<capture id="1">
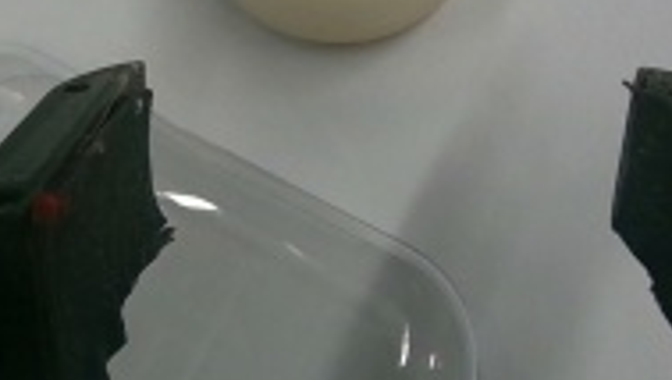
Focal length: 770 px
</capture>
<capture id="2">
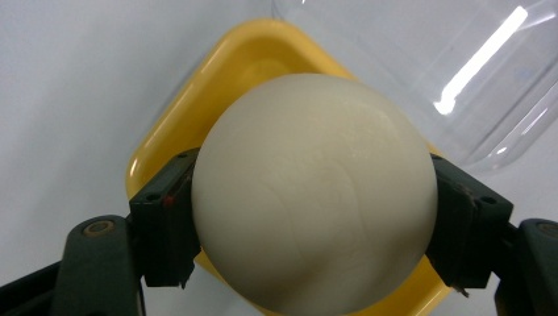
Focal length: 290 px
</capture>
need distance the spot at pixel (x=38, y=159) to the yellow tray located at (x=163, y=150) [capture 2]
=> It comes to 0.087 meters.
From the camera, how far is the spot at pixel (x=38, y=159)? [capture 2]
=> It's 0.148 meters away.
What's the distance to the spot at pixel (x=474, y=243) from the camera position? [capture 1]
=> 0.163 meters from the camera.
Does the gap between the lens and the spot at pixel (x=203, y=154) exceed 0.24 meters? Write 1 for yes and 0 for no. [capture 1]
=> 0
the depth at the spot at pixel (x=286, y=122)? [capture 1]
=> Looks like 0.173 meters.
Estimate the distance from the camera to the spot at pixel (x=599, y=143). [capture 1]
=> 0.164 meters, roughly.
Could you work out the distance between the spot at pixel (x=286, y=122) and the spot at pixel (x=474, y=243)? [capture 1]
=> It comes to 0.049 meters.
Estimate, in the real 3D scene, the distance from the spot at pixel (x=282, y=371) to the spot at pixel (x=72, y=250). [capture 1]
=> approx 0.094 meters
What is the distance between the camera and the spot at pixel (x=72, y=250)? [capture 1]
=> 0.075 meters or so.
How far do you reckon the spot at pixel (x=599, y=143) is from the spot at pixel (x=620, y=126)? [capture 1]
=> 0.006 meters or so.
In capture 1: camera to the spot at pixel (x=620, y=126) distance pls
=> I'd estimate 0.164 meters.
